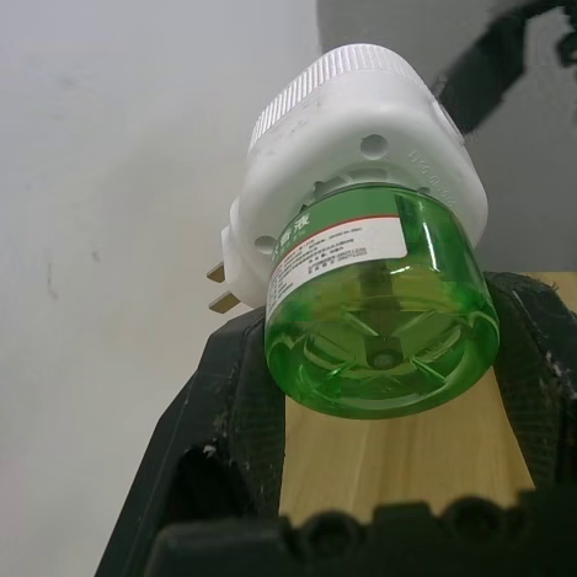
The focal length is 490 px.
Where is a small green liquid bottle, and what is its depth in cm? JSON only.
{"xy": [383, 330], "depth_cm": 8.1}
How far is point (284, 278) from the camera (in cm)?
8.4
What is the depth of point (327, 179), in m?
0.098
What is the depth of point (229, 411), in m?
0.067
